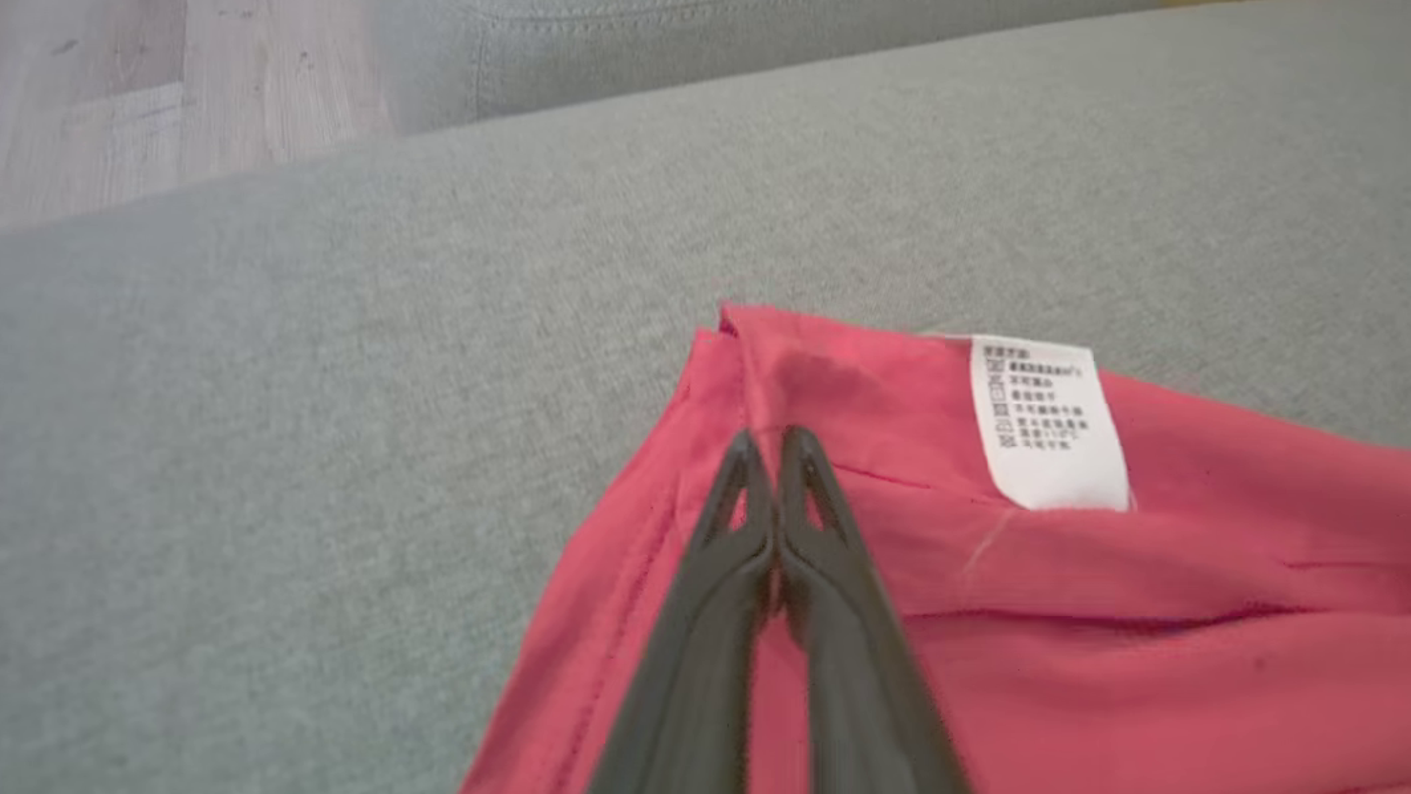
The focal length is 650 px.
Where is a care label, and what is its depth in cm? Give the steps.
Pixel: (1049, 422)
Edge pixels: (981, 436), (1108, 411)
Size in pixels = sqrt((1108 - 981)^2 + (436 - 411)^2) = 129 px
Actual size: about 2.8 cm
Depth = focal length * actual size / size in pixels = 650 * 2.8 / 129 = 14.1 cm
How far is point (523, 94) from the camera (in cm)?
35.0
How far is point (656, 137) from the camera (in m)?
0.226
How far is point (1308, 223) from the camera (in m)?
0.228
